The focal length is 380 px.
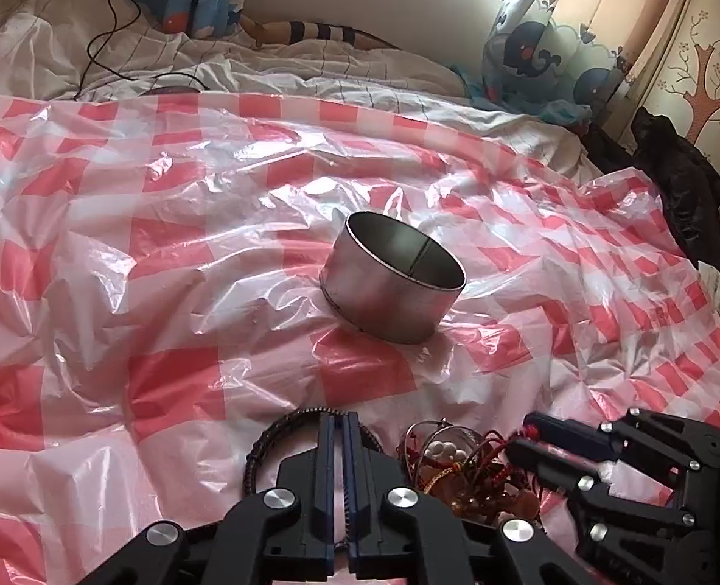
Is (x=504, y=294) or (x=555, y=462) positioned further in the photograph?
(x=504, y=294)

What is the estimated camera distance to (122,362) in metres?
0.170

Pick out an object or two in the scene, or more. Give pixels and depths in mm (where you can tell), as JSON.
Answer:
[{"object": "round metal tin", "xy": [392, 277], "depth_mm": 230}, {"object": "black bracelet", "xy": [273, 439]}, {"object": "red-and-white checked plastic sheet", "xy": [91, 274], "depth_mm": 177}]

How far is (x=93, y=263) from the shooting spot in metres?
0.185

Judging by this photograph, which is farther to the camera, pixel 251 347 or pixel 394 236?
pixel 394 236

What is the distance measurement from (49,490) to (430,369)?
225mm

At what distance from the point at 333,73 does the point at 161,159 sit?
53.5 cm

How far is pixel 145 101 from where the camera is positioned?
402 mm

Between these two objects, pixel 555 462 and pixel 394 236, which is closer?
pixel 555 462

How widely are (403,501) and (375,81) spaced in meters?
0.843

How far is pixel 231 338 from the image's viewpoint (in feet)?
0.683

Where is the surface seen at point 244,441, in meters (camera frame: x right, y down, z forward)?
(-0.057, 0.074, 0.170)

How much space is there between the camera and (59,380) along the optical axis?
0.477 ft

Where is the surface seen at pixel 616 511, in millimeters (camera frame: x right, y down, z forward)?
(110, 86, 109)

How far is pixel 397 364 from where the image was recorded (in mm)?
225

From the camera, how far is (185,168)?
0.297m

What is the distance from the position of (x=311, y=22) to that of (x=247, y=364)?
99.6 cm

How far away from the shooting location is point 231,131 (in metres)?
0.392
